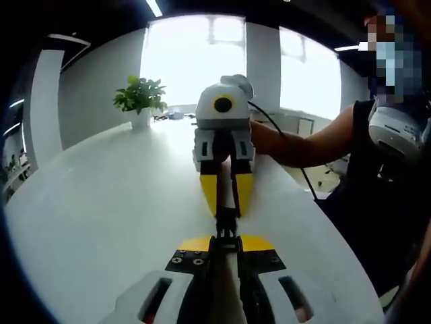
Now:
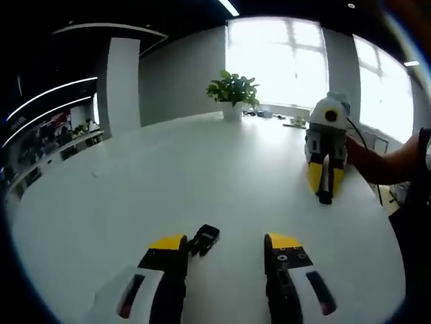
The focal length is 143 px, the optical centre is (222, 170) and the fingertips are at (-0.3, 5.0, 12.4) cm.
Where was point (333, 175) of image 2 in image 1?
[235, 185]
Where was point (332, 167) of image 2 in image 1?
[234, 172]
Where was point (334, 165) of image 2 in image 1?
[236, 170]
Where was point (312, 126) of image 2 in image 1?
[199, 124]
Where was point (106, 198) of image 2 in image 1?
out of view
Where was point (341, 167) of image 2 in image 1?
[246, 170]
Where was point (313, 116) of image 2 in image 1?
[199, 110]
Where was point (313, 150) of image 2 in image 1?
[203, 156]
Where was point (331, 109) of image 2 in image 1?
[222, 95]
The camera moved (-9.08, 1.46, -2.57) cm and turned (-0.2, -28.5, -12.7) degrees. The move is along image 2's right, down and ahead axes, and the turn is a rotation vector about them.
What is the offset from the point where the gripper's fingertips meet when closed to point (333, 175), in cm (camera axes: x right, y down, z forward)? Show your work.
In image 1: (235, 185)
Lens distortion: too large to triangulate
Estimated depth ≈ 17.4 cm
Right of the camera ≈ 17.2 cm
Down from the camera ≈ 0.9 cm
Offset = (right, down, depth) - fingertips = (17.2, 0.9, 17.4) - (-0.3, 5.0, 12.4) = (17.5, -4.1, 5.0) cm
Would closing now pinch that exact spot? no
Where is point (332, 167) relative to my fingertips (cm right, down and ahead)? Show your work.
In image 1: (234, 172)
Lens distortion: too large to triangulate
Estimated depth ≈ 18.1 cm
Right of the camera ≈ 17.7 cm
Down from the camera ≈ -0.5 cm
Offset = (right, down, depth) - fingertips = (17.7, -0.5, 18.1) - (-0.3, 5.0, 12.4) = (18.0, -5.5, 5.7) cm
Would closing now pinch that exact spot? no
